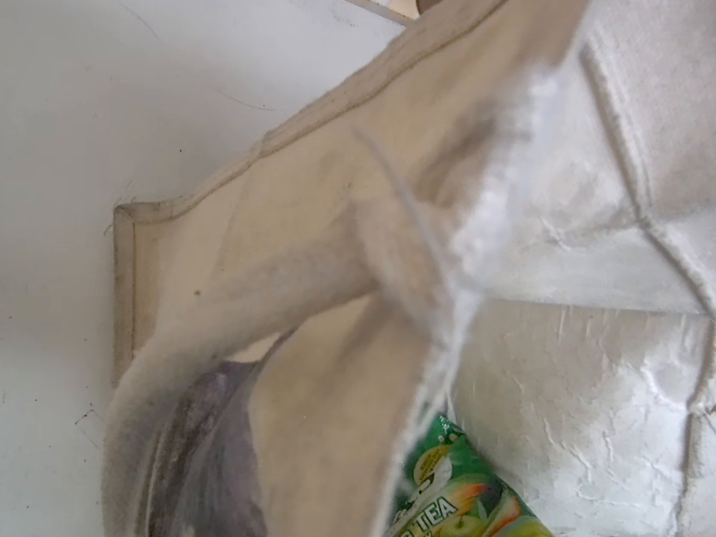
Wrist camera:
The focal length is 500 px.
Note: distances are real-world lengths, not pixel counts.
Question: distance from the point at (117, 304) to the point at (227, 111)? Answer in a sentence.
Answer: The segment joining the point at (117, 304) and the point at (227, 111) has a length of 178 mm.

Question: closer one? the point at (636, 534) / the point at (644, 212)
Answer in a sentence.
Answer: Depth-wise, of the point at (636, 534) and the point at (644, 212), the nearer is the point at (644, 212).

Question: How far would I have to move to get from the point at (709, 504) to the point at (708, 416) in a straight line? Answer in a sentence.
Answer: The Euclidean distance from the point at (709, 504) to the point at (708, 416) measures 53 mm.

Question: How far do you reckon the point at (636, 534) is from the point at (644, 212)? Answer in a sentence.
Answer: The distance from the point at (636, 534) to the point at (644, 212) is 202 mm.

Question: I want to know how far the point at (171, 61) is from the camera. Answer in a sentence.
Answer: The point at (171, 61) has a depth from the camera of 395 mm.

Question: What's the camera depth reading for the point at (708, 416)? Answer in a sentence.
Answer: The distance from the camera to the point at (708, 416) is 223 mm.

